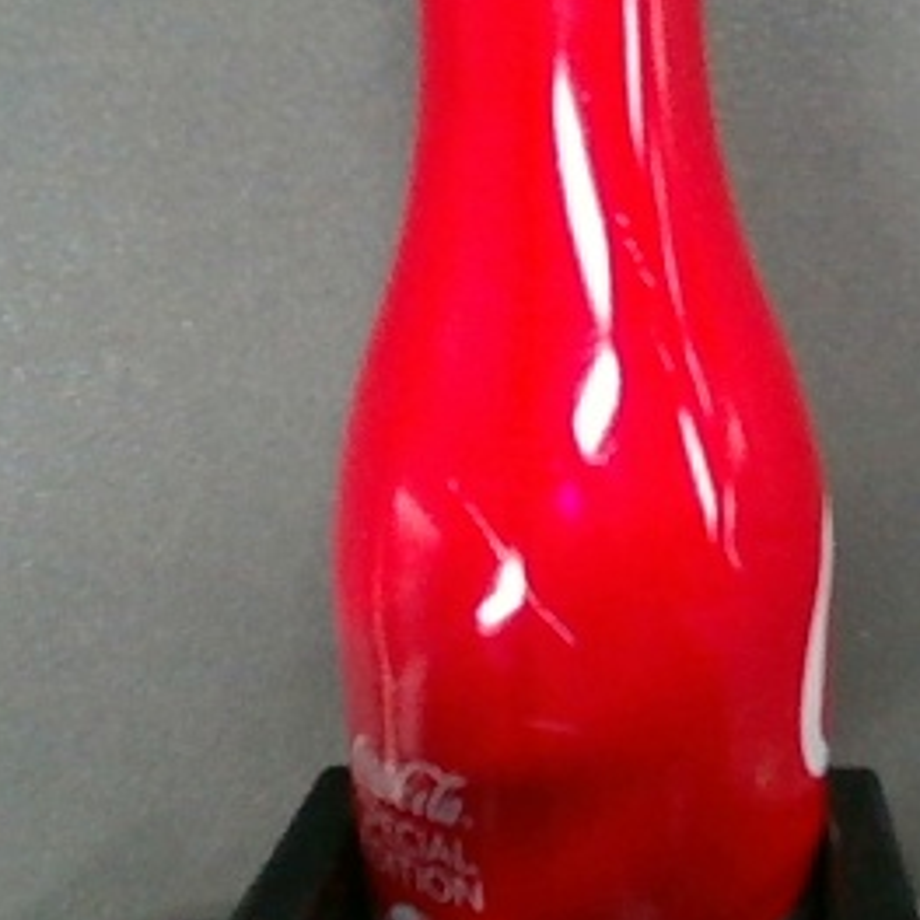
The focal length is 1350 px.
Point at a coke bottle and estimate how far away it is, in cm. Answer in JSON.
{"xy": [585, 508], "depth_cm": 11.4}
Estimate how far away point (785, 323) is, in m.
0.160
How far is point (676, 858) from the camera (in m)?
0.120
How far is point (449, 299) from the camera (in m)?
0.118
